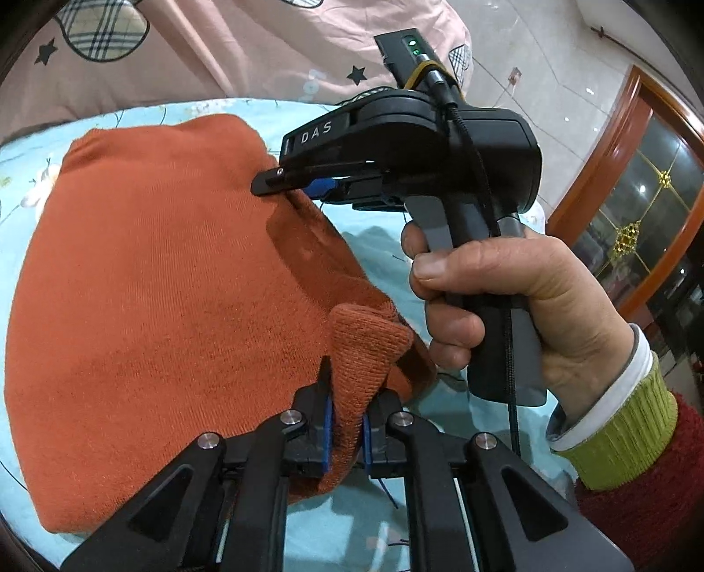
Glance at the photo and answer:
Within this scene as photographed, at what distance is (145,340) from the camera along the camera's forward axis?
0.102 m

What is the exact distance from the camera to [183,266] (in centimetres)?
12.7

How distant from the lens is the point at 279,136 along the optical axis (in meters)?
0.301

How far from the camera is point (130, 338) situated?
9.8 cm

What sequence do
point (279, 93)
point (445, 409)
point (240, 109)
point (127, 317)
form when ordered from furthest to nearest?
1. point (279, 93)
2. point (240, 109)
3. point (445, 409)
4. point (127, 317)

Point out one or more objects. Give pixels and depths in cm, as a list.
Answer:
- orange knit sweater [167, 299]: 11.6 cm

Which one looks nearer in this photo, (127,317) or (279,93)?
(127,317)

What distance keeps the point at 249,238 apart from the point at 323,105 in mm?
407

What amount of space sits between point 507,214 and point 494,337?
0.055 m

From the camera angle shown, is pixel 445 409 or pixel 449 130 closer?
pixel 449 130

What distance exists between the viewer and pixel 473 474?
0.054 m

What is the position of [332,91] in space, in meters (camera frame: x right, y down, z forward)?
(-0.028, -0.384, 0.407)

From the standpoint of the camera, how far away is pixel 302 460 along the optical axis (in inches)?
2.44

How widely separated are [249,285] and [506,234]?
5.05 inches

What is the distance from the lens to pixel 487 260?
0.093 meters

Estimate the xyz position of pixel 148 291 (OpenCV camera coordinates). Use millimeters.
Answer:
(-102, -2, 113)

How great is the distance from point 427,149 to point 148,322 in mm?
147

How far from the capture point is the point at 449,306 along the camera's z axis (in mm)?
117
